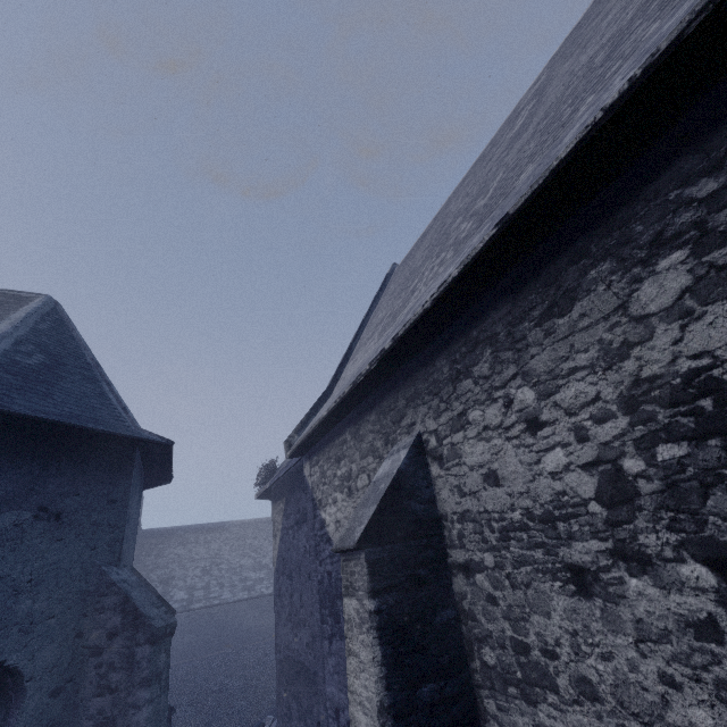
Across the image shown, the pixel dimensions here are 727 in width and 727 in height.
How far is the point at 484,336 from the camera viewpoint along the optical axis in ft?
12.0

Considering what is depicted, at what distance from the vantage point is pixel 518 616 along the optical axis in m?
3.04

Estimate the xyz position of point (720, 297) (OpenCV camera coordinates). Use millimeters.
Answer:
(2014, -375, 2049)

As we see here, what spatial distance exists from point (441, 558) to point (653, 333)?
9.59ft

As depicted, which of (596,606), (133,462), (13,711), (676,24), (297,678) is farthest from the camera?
(297,678)

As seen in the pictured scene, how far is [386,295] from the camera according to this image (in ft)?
35.3

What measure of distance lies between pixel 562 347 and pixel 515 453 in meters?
1.01

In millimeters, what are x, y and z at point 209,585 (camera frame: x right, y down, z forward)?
(-11797, 17020, 27859)

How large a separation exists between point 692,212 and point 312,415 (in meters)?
7.98

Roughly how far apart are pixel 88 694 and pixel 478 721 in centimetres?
590

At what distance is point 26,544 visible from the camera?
552 centimetres

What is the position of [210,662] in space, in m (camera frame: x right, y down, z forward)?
(-8.78, 17.20, 20.89)

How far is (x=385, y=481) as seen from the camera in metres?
4.16

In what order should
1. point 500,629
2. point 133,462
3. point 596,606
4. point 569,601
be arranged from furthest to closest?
point 133,462, point 500,629, point 569,601, point 596,606

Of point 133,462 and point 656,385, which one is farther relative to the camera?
point 133,462

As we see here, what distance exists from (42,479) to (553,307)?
7809 millimetres

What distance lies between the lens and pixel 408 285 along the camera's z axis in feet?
26.3

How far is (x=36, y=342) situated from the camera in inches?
301

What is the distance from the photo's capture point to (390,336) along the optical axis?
4922 mm

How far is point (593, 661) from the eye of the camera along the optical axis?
8.17ft

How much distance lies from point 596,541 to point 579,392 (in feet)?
3.41

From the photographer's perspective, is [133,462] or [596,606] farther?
[133,462]

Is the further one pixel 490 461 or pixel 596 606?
pixel 490 461
